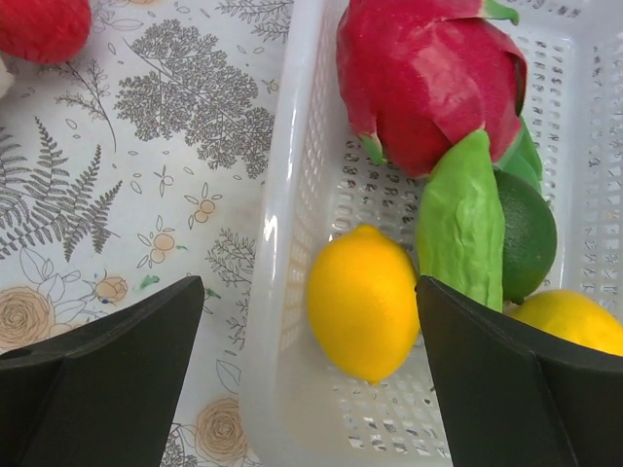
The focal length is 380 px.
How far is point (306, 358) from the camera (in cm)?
25.2
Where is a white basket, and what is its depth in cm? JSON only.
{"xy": [348, 430], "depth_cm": 18.5}
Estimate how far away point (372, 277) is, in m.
0.203
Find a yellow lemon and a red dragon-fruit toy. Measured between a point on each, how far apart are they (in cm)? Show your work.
Yellow lemon: pixel (362, 308), depth: about 20.1 cm
Red dragon-fruit toy: pixel (429, 75), depth: about 18.8 cm
Difference across the image: about 12.2 cm
Depth difference = 20.1 - 18.8 = 1.3 cm
Straight-line distance = sqrt(difference across the image^2 + depth difference^2) = sqrt(12.2^2 + 1.3^2) = 12.3 cm
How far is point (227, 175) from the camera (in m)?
0.262
